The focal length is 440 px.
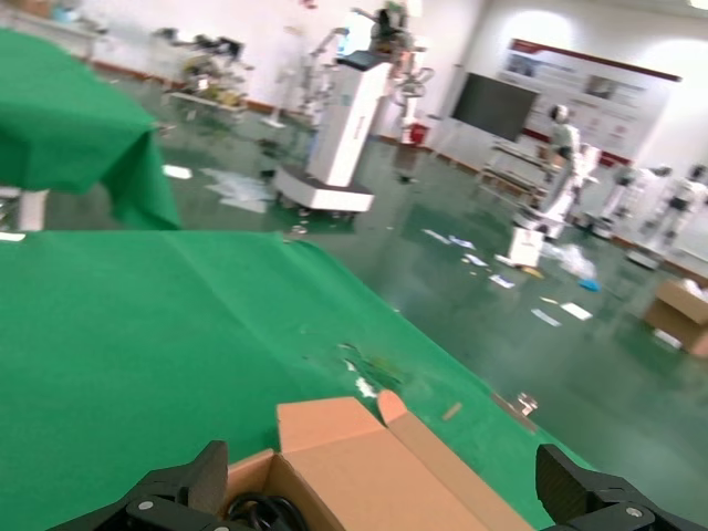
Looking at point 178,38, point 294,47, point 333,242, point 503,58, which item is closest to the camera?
point 333,242

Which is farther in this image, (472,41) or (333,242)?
(472,41)

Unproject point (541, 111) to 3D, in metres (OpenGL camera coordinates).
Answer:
(2.589, 2.200, -6.023)

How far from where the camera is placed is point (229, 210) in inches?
110.81

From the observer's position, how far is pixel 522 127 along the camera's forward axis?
5702 mm

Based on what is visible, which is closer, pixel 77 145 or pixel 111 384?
pixel 111 384

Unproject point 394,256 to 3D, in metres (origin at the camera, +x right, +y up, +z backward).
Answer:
(0.267, 0.086, -3.060)

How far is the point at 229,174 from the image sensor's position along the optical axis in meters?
3.45

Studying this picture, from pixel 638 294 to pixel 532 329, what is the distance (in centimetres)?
207.3

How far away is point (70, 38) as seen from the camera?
14.585ft

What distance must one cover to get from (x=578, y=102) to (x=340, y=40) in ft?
10.76

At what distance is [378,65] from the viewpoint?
276.3cm

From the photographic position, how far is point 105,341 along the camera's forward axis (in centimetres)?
45.9

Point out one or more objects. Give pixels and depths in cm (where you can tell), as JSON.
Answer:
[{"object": "cable", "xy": [260, 512]}, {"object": "box lid", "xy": [365, 477], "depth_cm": 38.3}]

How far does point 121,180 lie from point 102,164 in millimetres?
82

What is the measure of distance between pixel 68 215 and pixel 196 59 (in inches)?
156.97

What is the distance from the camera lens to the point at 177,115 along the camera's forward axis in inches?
177.54

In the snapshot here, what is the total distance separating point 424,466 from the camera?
1.517 feet
